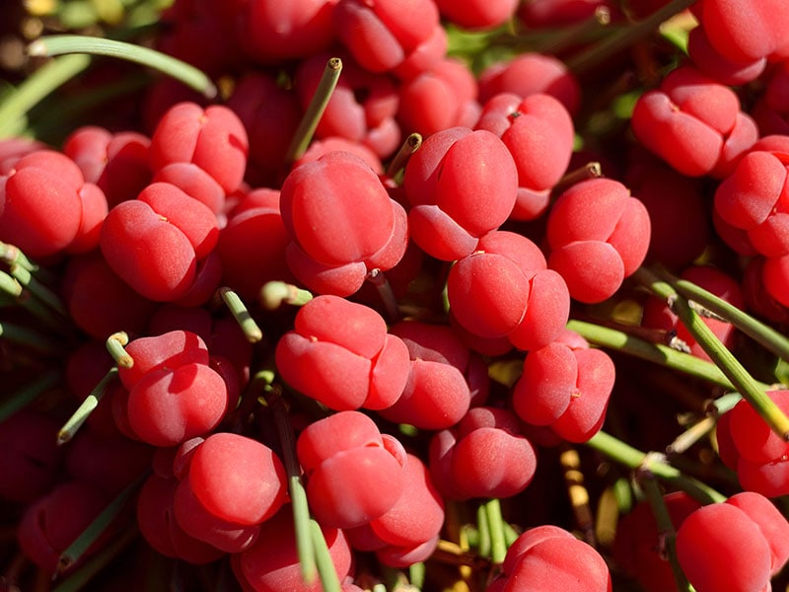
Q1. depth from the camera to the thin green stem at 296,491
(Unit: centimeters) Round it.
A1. Maybe 7 cm.

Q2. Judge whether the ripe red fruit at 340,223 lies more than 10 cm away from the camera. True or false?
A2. false

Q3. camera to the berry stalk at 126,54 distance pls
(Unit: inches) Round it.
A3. 3 in, roughly.

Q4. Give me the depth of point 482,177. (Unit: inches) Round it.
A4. Somewhere near 3 in.

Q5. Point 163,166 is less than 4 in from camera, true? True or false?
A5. true

